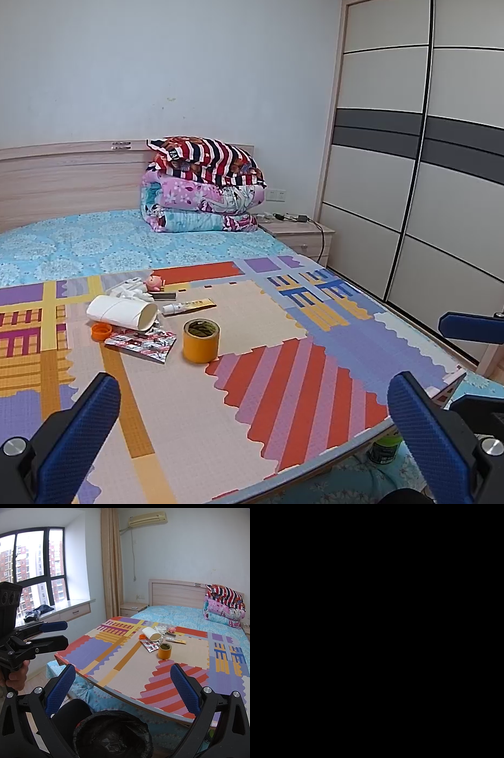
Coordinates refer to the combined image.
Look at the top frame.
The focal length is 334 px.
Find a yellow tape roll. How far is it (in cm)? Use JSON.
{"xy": [201, 340], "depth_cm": 41.0}
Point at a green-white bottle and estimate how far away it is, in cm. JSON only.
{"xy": [386, 448], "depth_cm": 56.6}
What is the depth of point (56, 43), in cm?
130.5
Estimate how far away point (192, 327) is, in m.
0.440
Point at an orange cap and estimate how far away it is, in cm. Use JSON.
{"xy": [101, 332], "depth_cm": 43.6}
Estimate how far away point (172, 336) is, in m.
0.455
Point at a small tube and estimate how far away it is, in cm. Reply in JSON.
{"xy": [187, 305], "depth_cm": 53.3}
